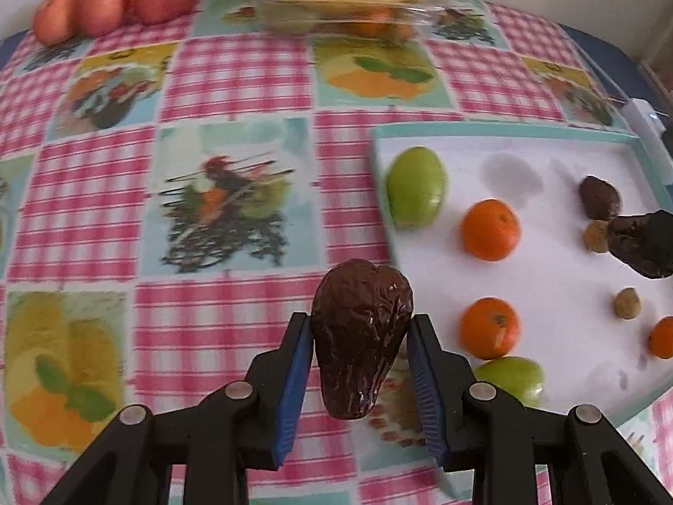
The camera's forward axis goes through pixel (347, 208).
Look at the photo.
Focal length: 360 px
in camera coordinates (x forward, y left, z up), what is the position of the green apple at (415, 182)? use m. (0.204, -0.035, 0.026)
